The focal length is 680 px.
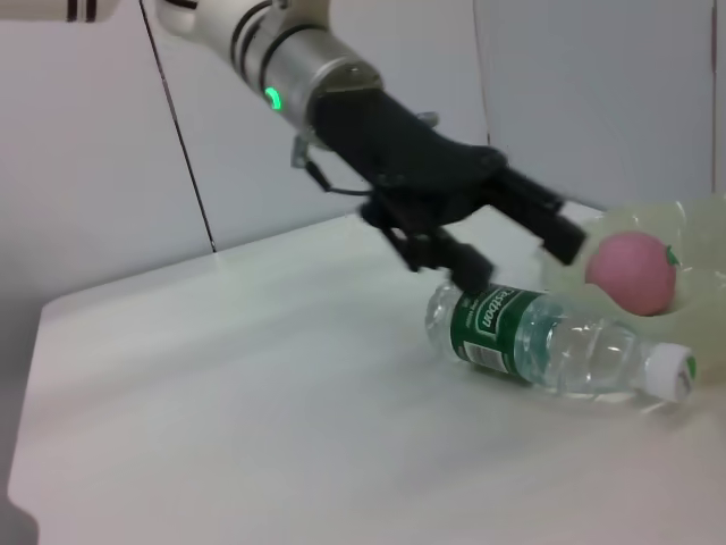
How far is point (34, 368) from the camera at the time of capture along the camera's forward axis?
0.65 m

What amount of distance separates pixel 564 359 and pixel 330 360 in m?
0.20

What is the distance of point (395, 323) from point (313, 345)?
74mm

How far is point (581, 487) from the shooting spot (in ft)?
1.22

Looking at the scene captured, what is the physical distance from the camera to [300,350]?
585mm

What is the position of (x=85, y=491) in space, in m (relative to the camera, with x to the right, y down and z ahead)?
(-0.186, 0.142, 0.454)

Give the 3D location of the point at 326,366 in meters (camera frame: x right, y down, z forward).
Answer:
(-0.036, 0.074, 0.551)

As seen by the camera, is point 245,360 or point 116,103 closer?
point 245,360

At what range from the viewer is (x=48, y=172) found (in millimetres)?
786

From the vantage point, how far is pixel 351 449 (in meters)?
0.44

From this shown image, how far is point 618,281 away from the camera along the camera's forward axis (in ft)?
1.66

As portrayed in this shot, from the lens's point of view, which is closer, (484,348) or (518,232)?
(484,348)

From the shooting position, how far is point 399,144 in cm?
36.3

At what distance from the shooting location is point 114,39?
0.77m

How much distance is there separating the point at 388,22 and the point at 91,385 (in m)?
0.55

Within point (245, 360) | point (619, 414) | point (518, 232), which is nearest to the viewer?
point (619, 414)

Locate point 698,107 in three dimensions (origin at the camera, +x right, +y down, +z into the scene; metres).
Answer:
(0.279, -0.143, 0.592)

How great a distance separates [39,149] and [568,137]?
0.59m

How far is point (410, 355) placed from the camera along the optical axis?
0.54 meters

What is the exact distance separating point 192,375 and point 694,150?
47.7cm

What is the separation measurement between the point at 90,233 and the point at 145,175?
0.312 ft

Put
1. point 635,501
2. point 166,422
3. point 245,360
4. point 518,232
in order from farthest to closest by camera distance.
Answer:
point 518,232, point 245,360, point 166,422, point 635,501

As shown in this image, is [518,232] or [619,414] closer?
[619,414]
